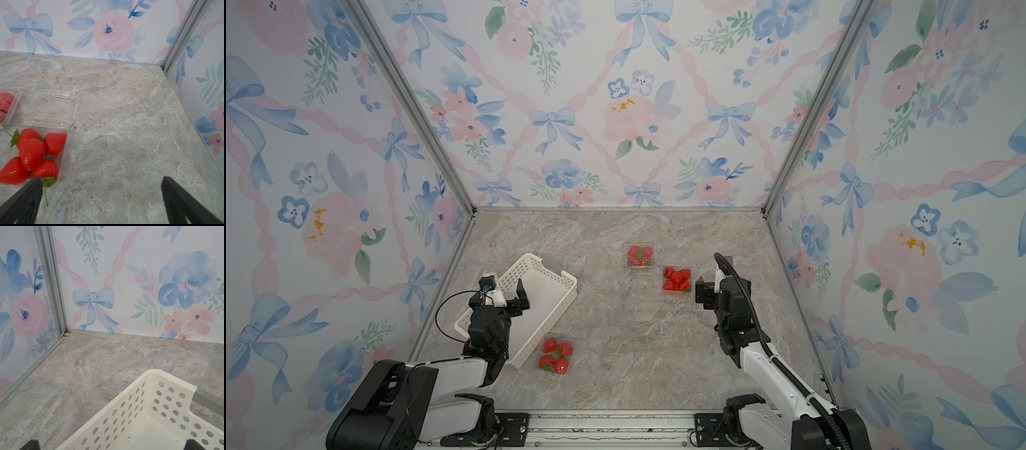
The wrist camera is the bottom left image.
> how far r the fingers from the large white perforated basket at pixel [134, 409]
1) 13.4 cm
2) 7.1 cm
1) 13.4 cm
